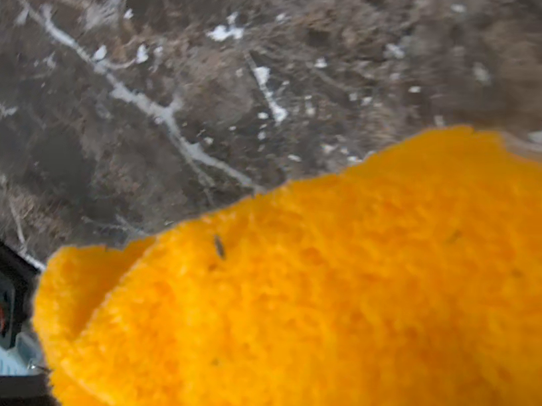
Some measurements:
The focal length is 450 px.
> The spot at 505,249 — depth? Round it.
7 cm
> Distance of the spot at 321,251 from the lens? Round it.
7 cm
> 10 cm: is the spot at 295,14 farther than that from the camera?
yes
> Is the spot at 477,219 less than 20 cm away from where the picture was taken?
yes
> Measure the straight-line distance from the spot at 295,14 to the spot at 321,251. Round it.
20 cm
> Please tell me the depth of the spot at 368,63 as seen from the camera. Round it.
22 cm
